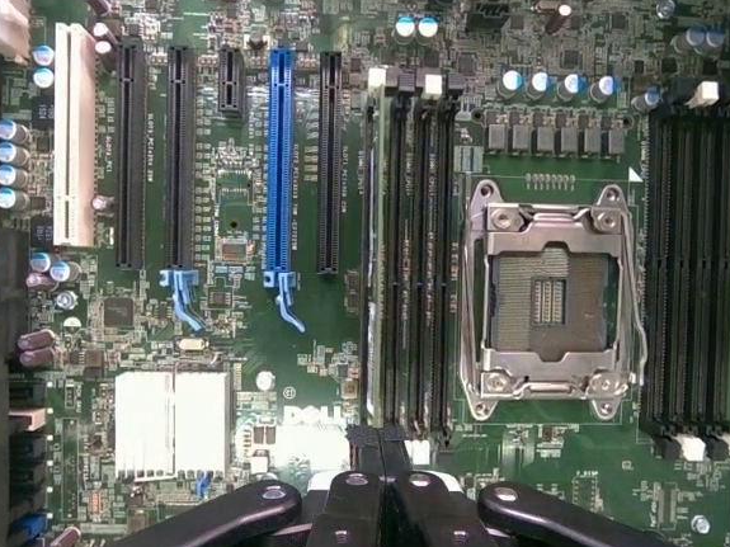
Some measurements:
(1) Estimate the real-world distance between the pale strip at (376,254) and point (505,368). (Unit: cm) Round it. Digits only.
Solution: 7
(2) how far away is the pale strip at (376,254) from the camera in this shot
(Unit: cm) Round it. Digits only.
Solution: 21
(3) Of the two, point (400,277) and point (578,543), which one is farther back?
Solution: point (400,277)
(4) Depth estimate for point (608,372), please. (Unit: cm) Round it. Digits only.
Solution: 22
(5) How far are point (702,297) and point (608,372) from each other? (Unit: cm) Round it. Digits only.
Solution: 5
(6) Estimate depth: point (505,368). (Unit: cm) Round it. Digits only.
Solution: 21
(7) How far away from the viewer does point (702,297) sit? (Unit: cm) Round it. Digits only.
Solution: 22
